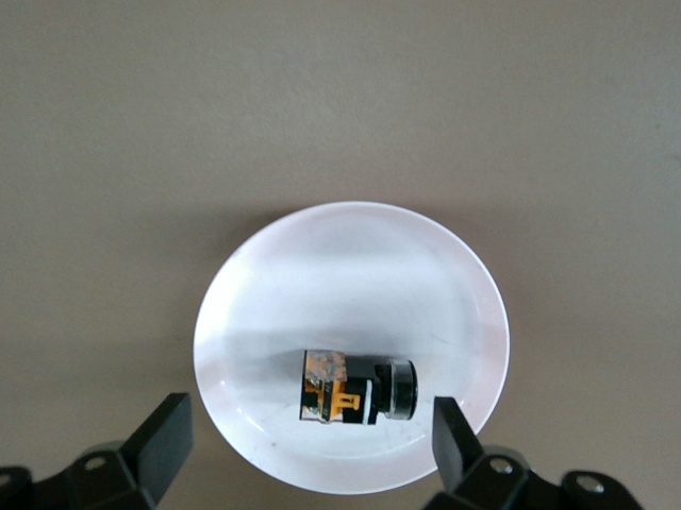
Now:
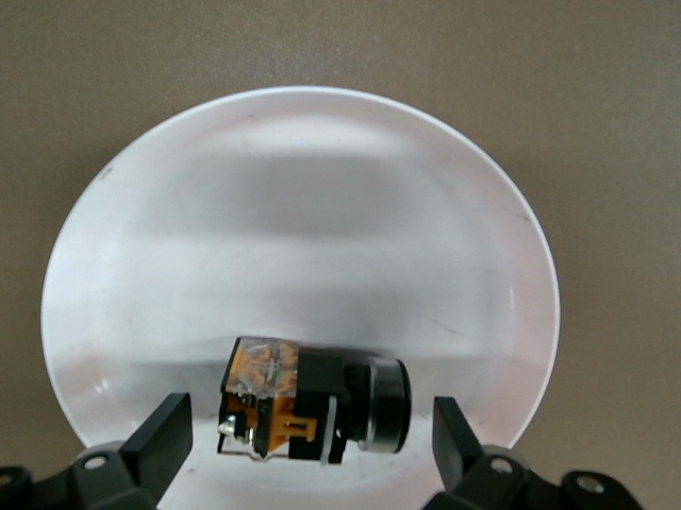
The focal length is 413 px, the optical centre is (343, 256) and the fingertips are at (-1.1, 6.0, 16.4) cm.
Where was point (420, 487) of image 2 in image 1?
[422, 457]
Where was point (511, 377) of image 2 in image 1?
[482, 372]
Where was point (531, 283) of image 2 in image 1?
[489, 308]
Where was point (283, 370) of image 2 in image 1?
[337, 367]
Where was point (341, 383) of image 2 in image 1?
[373, 373]
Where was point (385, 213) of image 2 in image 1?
[395, 266]
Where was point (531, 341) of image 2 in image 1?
[492, 347]
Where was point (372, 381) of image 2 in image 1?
[393, 374]
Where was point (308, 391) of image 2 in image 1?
[353, 377]
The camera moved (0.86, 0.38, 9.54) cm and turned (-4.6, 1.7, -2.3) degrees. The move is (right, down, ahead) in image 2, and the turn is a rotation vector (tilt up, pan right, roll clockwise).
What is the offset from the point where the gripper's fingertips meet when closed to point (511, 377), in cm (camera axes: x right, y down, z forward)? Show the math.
Same point in image 1: (482, 372)
Lens distortion: small
Corrected for the turn = (482, 372) rotated by (4.6, -1.7, 2.3) degrees = (462, 341)
Disparity in x = 462 - 511 = -49 px
Pixels from centre = 462 - 343 = 119 px
Depth = (focal length * move right - pixels from centre * move ahead) / disparity = (413 * 0.86 - 119 * 9.54) / (-49) = (355.18 - 1135.26) / (-49) = -780.08 / (-49) = 15.9 cm
Right of the camera = (x - centre x) * depth / focal length = (511 - 343) * 15.9 / 413 = 6.5 cm
Down from the camera = (y - centre y) * depth / focal length = (377 - 256) * 15.9 / 413 = 4.7 cm
From the fingertips = (right, down, depth) - fingertips = (6.5, 4.7, 15.9) - (-1.1, 6.0, 16.4) = (7.6, -1.3, -0.5) cm
If I closed now, would that point be between the fingertips? no
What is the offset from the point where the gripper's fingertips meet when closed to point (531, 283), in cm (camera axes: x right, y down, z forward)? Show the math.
Same point in image 1: (489, 308)
Lens distortion: small
Corrected for the turn = (489, 308) rotated by (4.6, -1.7, 2.3) degrees = (473, 280)
Disparity in x = 473 - 531 = -58 px
Pixels from centre = 473 - 343 = 130 px
Depth = (focal length * move right - pixels from centre * move ahead) / disparity = (413 * 0.86 - 130 * 9.54) / (-58) = (355.18 - 1240.2) / (-58) = -885.02 / (-58) = 15.3 cm
Right of the camera = (x - centre x) * depth / focal length = (531 - 343) * 15.3 / 413 = 7.0 cm
Down from the camera = (y - centre y) * depth / focal length = (283 - 256) * 15.3 / 413 = 1.0 cm
From the fingertips = (right, down, depth) - fingertips = (7.0, 1.0, 15.3) - (-1.1, 6.0, 16.4) = (8.1, -5.0, -1.1) cm
If I closed now, would that point be between the fingertips? no
